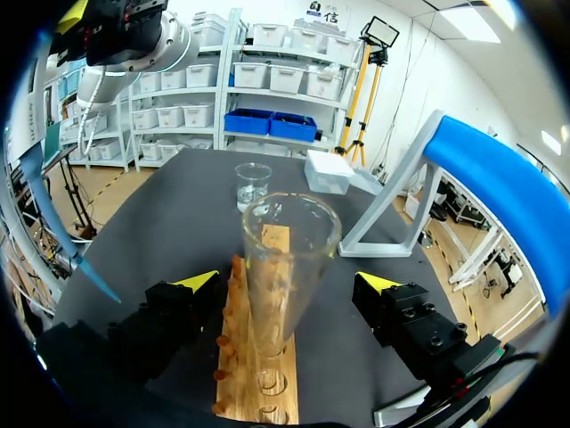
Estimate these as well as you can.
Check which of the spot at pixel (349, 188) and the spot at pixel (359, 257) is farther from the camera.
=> spot at pixel (349, 188)
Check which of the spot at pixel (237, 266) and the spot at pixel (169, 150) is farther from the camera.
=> spot at pixel (169, 150)
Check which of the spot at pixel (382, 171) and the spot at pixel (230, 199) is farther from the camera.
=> spot at pixel (382, 171)
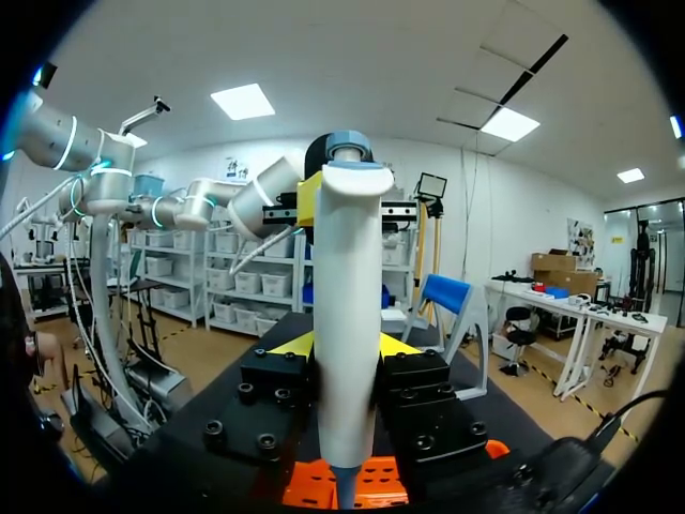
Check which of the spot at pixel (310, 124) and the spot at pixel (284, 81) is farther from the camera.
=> spot at pixel (310, 124)
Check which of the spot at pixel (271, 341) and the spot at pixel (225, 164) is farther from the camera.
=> spot at pixel (225, 164)
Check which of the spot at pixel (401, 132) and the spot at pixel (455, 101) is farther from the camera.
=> spot at pixel (401, 132)
